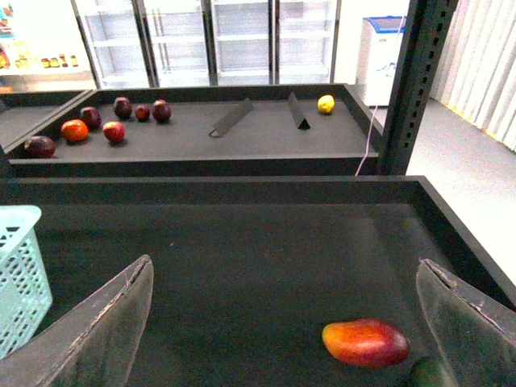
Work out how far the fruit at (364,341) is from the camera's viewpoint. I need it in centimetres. 46.2 centimetres
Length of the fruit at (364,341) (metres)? 0.122 metres
